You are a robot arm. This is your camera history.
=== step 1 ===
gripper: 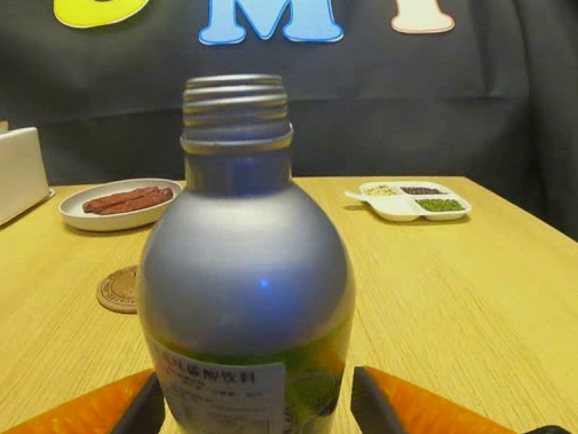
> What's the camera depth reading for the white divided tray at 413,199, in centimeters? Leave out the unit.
49.7
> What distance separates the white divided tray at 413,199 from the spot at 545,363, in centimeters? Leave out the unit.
33.1
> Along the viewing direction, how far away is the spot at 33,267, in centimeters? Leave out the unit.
36.2
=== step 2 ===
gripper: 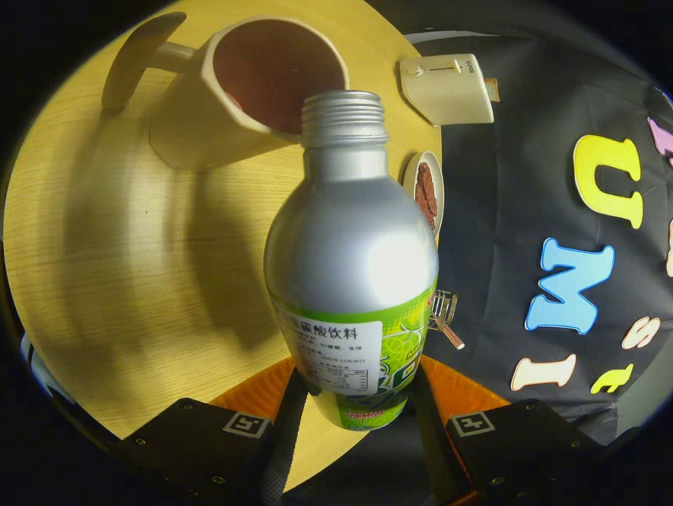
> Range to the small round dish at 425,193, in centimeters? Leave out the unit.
46.1
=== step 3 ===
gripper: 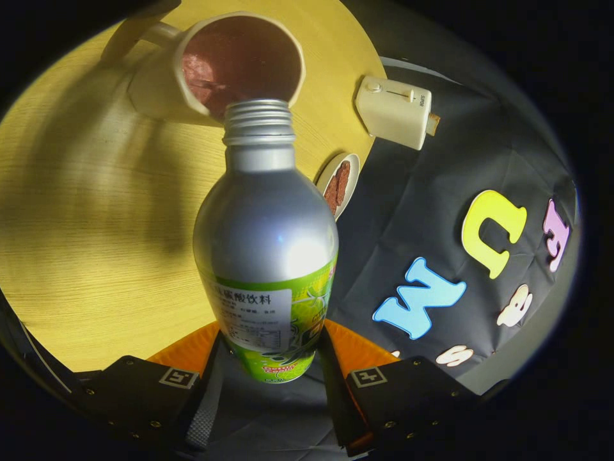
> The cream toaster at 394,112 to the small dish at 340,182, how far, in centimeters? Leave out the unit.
23.7
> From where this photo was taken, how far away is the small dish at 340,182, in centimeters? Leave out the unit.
49.2
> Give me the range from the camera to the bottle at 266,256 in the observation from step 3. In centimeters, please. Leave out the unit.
6.7
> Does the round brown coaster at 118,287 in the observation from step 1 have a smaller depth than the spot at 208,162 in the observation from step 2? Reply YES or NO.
NO
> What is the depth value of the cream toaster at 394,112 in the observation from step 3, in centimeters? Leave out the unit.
33.7
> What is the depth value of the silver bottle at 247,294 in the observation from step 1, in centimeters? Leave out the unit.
8.5
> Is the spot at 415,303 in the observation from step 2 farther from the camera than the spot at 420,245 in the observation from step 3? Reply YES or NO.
NO
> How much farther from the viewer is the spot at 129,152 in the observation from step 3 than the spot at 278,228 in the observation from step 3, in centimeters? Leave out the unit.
6.3
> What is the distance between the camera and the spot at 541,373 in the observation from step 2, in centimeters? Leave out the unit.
51.6
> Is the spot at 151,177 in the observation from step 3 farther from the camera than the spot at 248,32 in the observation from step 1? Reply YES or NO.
NO
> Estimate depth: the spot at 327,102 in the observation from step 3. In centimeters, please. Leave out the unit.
32.3
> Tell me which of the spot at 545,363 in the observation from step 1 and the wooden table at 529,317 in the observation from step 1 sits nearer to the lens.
spot at 545,363 in the observation from step 1
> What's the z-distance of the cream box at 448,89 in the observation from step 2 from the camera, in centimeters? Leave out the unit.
30.5
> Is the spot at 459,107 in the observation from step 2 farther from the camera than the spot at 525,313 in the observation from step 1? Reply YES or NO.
YES
